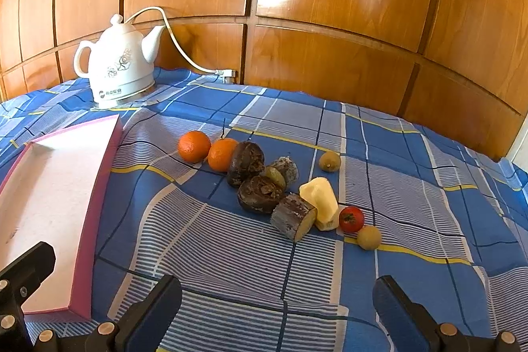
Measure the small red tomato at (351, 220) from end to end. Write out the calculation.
True span ≈ 2.4 cm
Edge pixels: (351, 206), (351, 232)
Apparent span = 232 - 206 = 26 px
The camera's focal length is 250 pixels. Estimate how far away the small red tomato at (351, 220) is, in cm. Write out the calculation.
Depth = focal length × true span / apparent span = 250 × 2.4 / 26 = 23.1 cm
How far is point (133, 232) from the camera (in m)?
0.190
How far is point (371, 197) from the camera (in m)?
0.282
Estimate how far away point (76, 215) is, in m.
0.194
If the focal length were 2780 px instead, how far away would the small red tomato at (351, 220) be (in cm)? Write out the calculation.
Depth = focal length × true span / apparent span = 2780 × 2.4 / 26 = 256.6 cm
